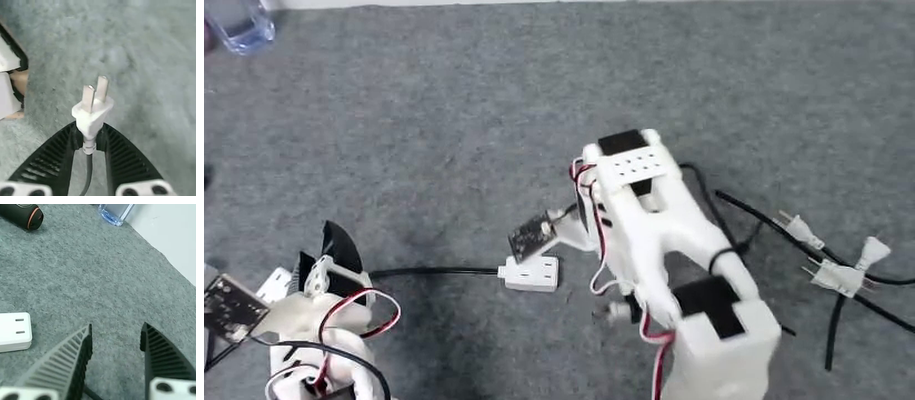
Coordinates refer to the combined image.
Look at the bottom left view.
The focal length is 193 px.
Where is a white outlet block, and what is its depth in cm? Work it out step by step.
Location: (2, 331)
Endpoints: (2, 313), (4, 351)
Apparent size = √((4 − 2)² + (351 − 313)²) = 38 px
Physical size ≈ 3.3 cm
Depth = focal length × physical size / apparent size = 193 × 3.3 / 38 = 16.8 cm
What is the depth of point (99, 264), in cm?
31.6
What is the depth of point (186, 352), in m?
0.300
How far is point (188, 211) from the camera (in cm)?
39.5
